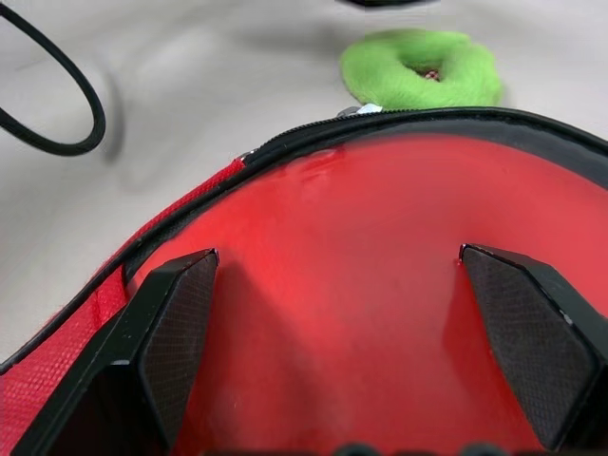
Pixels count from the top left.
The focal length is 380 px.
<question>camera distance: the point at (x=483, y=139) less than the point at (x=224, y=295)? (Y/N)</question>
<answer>N.</answer>
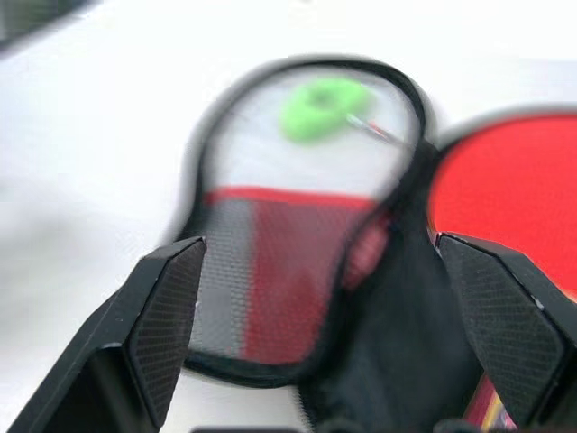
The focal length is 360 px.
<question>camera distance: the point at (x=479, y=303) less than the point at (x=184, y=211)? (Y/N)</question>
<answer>Y.</answer>
